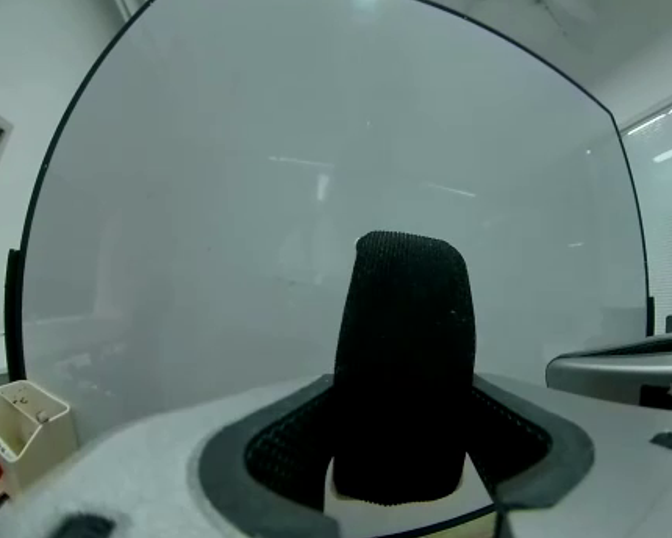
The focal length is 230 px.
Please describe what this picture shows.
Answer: The picture shows a wide-angle view of a black, ribbed-edged object in the foreground surrounded by a dark frame, with a pale surface beneath it and a large, glossy greyish-white panel behind it.
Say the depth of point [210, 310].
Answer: 8.5 inches
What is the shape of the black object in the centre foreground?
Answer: It is an upright, elongated shape with a rounded top.
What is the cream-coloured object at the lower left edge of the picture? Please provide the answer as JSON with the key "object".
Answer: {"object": "open container with a divider"}
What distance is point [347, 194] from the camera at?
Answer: 9.0 inches
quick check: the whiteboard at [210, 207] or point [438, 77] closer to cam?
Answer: the whiteboard at [210, 207]
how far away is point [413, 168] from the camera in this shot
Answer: 9.3 inches
